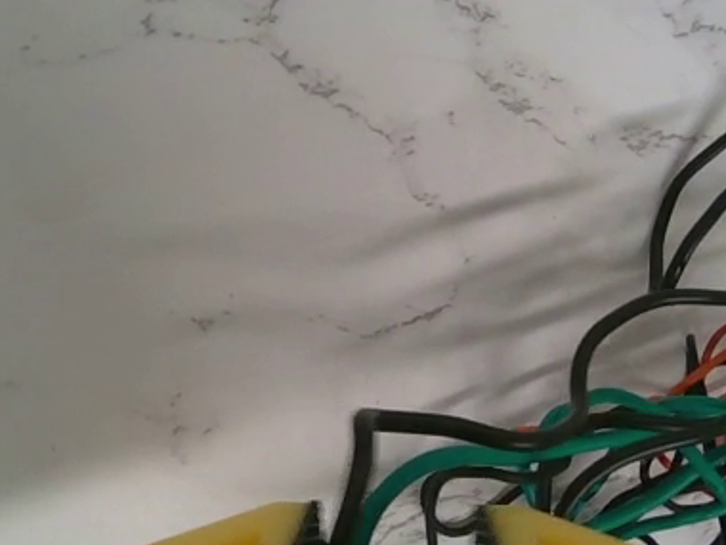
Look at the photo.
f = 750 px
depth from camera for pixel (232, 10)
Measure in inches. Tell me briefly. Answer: Pixel (232, 10) appears at a camera distance of 5.2 inches.
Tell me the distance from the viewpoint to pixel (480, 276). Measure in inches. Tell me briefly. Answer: In camera coordinates, pixel (480, 276) has a depth of 5.8 inches.
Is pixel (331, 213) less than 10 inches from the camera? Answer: yes
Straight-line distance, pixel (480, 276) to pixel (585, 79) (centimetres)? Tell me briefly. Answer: Taking depth into account, pixel (480, 276) and pixel (585, 79) are 4.8 centimetres apart.
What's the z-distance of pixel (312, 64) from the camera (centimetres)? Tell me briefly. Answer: From where the picture was taken, pixel (312, 64) is about 13.8 centimetres away.
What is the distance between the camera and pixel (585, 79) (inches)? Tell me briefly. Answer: Along the camera's viewing axis, pixel (585, 79) is 6.1 inches out.
